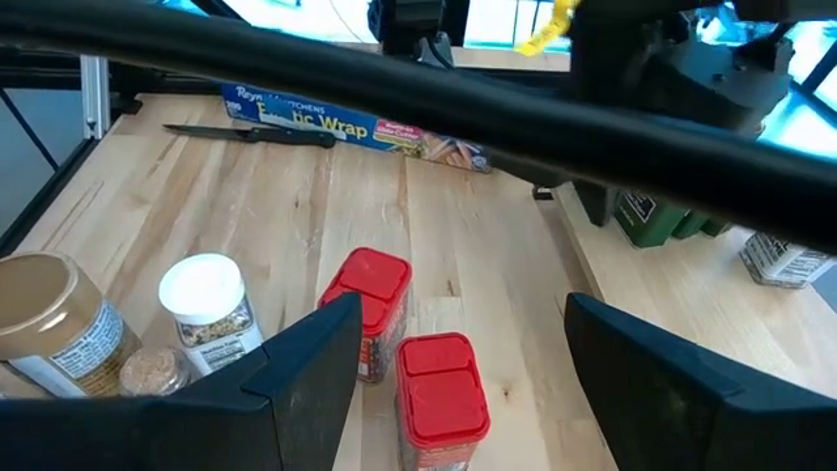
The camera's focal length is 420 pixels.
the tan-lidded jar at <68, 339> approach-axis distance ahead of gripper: 10.6 cm.
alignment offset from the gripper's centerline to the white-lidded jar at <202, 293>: 14.1 cm to the left, 6.1 cm down.
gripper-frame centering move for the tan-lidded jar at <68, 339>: 21.3 cm to the left, 8.2 cm down.
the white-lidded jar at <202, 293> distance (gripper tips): 19.5 cm.
